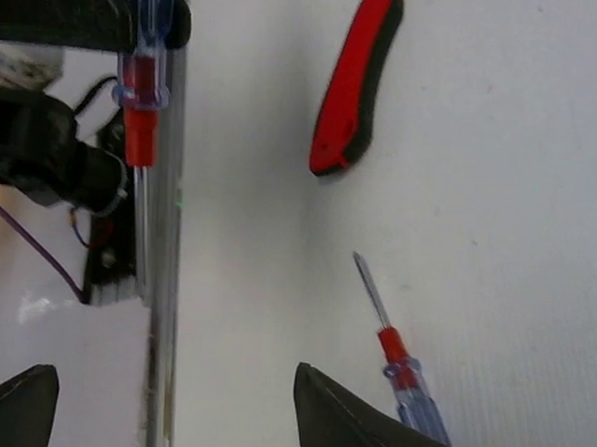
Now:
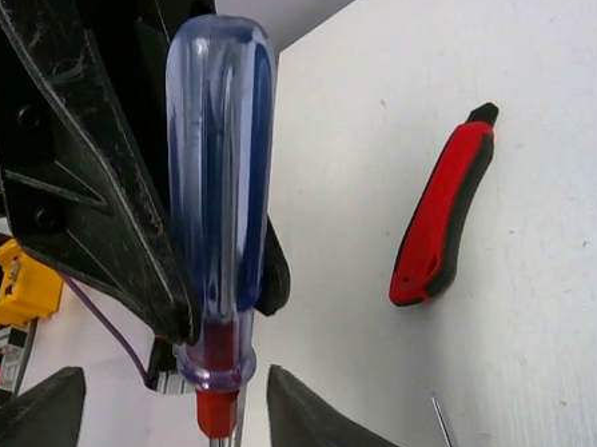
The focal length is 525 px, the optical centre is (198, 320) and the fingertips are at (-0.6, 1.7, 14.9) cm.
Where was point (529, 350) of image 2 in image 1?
[442, 200]
